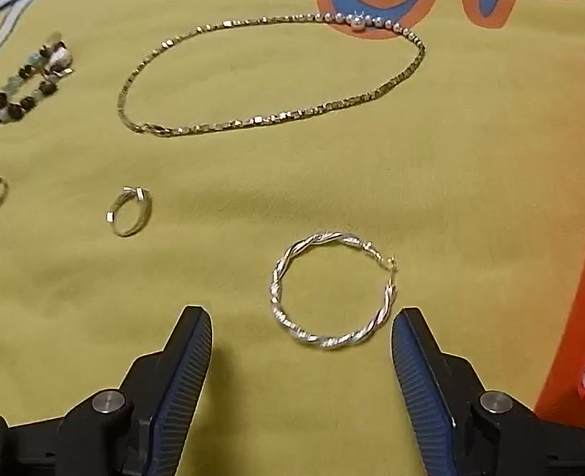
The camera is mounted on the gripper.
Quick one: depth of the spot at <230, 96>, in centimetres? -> 19.5cm
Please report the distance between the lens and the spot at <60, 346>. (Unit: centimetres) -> 14.4cm
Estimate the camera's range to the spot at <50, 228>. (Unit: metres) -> 0.174m
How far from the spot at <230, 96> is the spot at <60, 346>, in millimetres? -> 132mm
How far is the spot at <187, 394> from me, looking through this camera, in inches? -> 3.6in
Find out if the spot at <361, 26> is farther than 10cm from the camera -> yes
